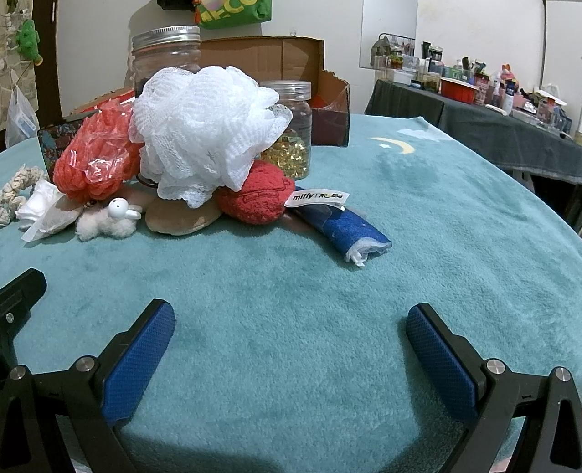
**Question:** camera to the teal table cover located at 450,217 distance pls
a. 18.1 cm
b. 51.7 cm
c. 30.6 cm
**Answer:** a. 18.1 cm

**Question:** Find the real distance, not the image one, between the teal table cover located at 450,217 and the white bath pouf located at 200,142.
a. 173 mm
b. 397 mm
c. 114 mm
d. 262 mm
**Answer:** a. 173 mm

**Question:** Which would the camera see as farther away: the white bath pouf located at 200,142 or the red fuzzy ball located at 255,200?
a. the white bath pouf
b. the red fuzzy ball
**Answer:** b. the red fuzzy ball

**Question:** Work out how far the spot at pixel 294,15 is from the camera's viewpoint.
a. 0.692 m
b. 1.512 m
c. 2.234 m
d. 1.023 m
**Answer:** d. 1.023 m

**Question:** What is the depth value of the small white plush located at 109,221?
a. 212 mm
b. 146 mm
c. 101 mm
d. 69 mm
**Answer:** b. 146 mm

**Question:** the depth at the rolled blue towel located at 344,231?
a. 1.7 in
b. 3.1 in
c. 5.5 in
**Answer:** c. 5.5 in

